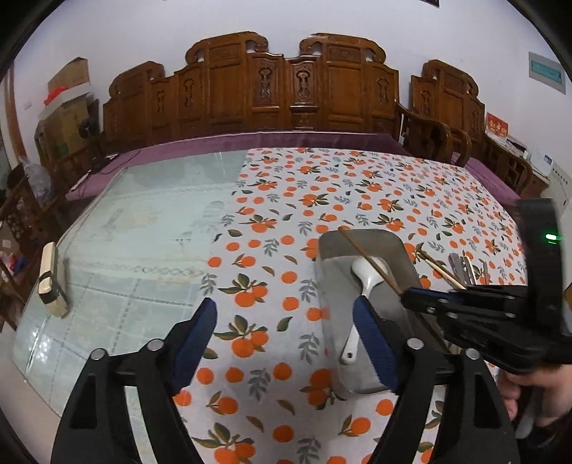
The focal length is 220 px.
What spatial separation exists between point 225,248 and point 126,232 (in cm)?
26.3

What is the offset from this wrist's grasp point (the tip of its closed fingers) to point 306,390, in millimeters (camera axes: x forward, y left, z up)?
(66, -23, -124)

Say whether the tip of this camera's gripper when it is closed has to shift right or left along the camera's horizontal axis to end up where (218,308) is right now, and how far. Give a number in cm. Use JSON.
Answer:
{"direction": "left", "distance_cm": 8.8}

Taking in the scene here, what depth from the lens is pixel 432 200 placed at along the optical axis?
0.45 m

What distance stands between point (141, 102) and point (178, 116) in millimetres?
353

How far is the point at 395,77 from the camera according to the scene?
942 mm

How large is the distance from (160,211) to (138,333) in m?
0.29

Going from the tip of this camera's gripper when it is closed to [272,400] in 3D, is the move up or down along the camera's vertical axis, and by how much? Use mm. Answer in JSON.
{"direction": "down", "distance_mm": 133}

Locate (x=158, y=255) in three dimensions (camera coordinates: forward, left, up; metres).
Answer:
(0.348, 0.229, -0.022)

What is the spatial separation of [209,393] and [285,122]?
4.259 feet

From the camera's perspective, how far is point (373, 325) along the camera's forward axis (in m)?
0.09

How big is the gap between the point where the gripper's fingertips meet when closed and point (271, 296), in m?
0.16

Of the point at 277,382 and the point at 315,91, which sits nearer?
the point at 277,382

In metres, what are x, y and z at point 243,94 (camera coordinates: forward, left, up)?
(1.068, 0.251, 0.879)

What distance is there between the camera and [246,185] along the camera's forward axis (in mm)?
490

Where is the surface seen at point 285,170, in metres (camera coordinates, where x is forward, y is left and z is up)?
(0.537, 0.001, 0.183)

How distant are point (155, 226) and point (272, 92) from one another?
108.5cm

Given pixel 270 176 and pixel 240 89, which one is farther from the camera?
pixel 240 89

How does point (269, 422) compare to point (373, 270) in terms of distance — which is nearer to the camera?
point (269, 422)

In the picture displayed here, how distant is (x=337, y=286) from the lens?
0.29 metres

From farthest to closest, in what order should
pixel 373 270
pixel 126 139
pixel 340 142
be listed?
pixel 126 139
pixel 340 142
pixel 373 270

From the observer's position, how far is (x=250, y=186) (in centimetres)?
48.3

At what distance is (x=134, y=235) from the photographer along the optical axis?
0.39 meters

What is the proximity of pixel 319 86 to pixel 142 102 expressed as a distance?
119.3cm

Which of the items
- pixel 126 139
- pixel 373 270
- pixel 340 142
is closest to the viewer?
pixel 373 270

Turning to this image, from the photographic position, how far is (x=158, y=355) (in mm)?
65

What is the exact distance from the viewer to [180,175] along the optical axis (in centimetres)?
55.7
